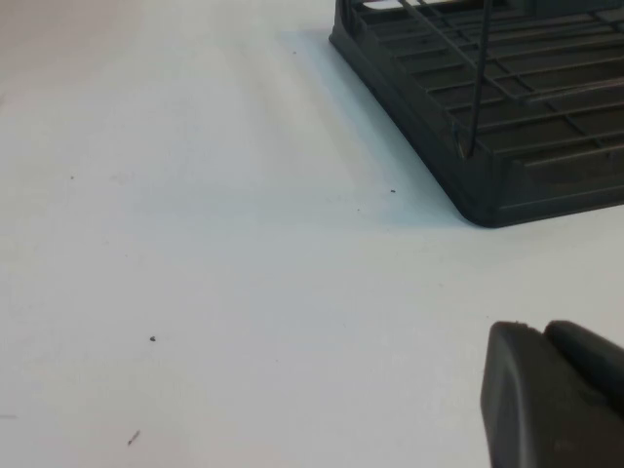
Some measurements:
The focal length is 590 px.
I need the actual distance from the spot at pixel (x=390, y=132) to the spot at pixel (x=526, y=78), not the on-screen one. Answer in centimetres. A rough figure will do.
12 cm
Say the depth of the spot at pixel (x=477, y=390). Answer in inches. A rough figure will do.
10 in
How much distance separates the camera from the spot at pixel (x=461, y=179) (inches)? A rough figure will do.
13 in
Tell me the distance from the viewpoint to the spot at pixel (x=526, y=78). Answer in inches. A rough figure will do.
17 in
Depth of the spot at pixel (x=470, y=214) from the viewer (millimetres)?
337 mm
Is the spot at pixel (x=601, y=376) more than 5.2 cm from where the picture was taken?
yes
